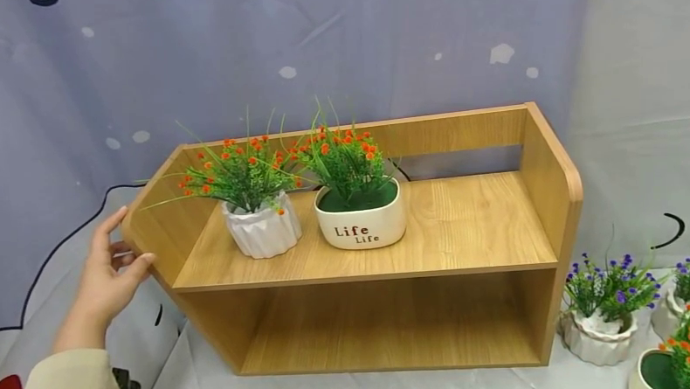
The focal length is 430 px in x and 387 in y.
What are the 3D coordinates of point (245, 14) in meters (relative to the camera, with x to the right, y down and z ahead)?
(-0.121, -0.243, 0.540)

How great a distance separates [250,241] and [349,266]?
0.437 ft

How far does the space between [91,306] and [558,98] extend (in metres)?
0.62

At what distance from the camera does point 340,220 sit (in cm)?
52.3

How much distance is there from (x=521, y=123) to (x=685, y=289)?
362 mm

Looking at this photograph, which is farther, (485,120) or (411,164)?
(411,164)

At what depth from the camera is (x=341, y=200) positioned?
53.9cm

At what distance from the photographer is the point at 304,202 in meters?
0.65

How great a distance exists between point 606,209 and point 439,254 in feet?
1.18

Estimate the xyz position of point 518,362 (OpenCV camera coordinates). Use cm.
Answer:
(26.5, 28.4, 63.1)

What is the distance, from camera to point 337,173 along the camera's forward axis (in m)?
0.50

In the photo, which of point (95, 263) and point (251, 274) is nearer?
point (95, 263)

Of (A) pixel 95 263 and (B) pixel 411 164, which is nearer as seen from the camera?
(A) pixel 95 263

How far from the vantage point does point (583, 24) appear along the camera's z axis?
1.653 ft

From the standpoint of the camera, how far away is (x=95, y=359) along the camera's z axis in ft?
1.30

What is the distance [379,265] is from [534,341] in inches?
12.49

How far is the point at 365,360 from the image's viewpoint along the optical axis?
695 millimetres

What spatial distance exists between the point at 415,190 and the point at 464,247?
0.490 feet

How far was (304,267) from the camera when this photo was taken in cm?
54.6

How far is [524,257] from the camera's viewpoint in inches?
18.97

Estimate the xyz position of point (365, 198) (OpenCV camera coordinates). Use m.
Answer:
(0.026, 0.006, 0.536)
